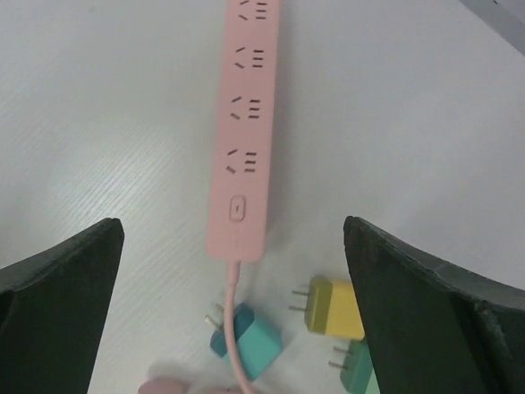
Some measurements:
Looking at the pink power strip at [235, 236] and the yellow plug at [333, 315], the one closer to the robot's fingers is the pink power strip.
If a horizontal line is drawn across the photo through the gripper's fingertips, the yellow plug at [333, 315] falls below it.
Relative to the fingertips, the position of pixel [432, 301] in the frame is lower.
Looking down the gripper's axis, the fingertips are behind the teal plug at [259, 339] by 0.012 m.
